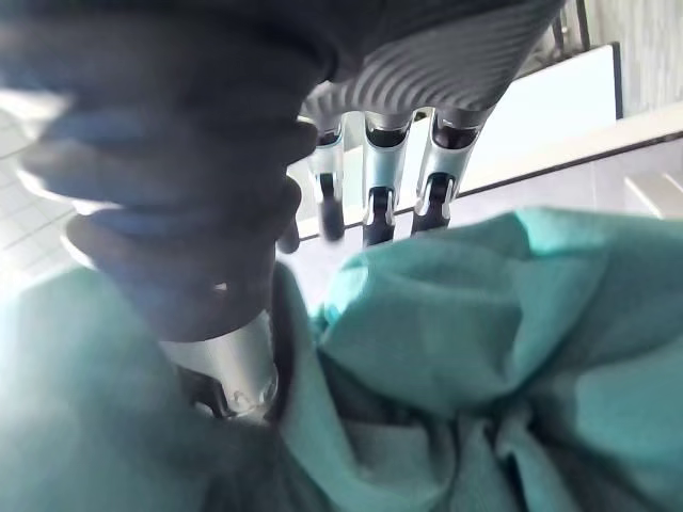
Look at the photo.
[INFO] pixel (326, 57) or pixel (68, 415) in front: Pixel (326, 57).
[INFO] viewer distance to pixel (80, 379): 8 cm.
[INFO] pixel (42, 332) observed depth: 8 cm.
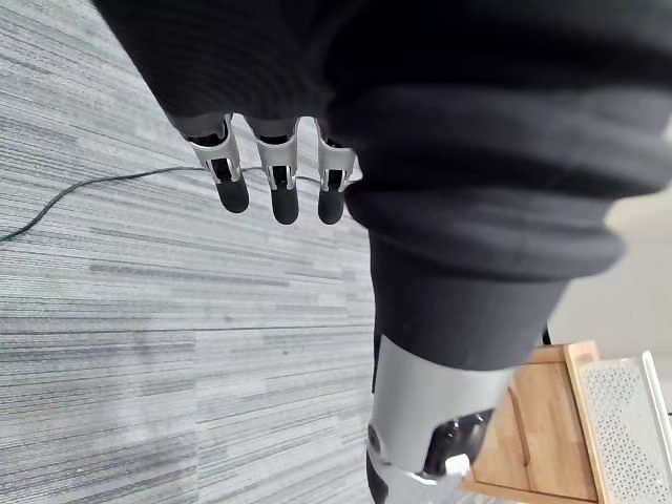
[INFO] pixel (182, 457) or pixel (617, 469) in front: Pixel (182, 457).
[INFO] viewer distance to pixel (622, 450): 81 cm.
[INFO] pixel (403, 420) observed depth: 8 cm.
